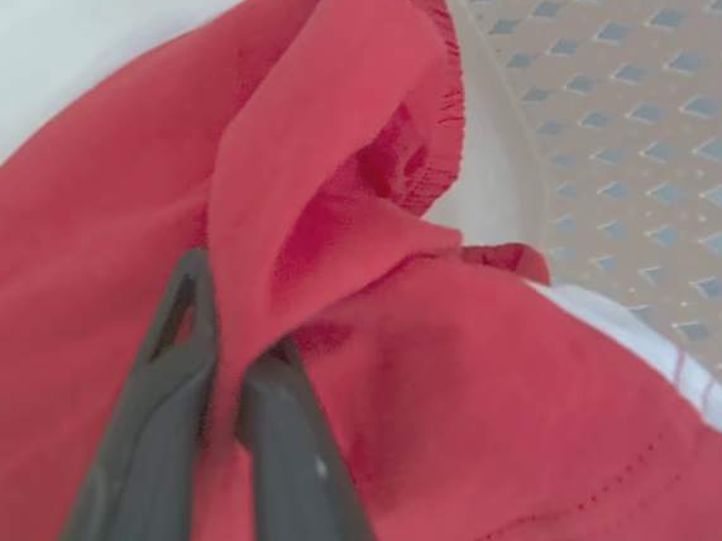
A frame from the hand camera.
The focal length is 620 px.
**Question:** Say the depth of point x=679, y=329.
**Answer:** 17 cm.

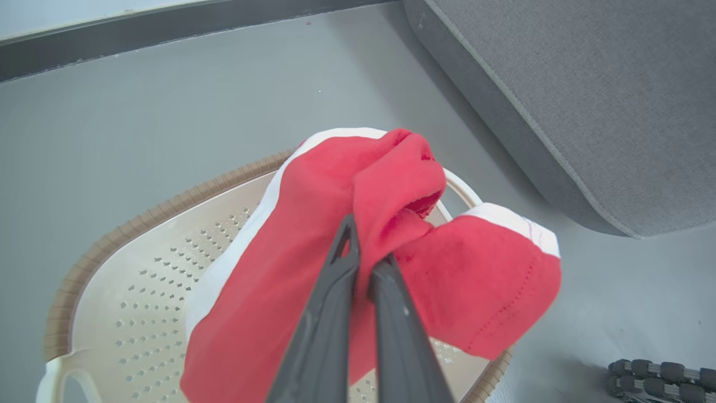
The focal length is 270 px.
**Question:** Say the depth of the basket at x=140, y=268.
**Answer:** 21 cm.

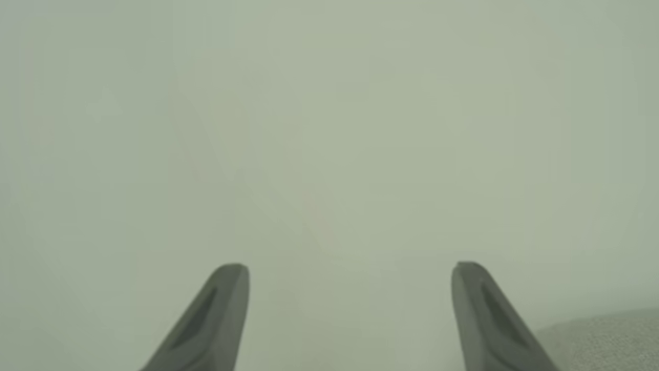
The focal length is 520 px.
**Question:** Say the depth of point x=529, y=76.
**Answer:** 40 cm.

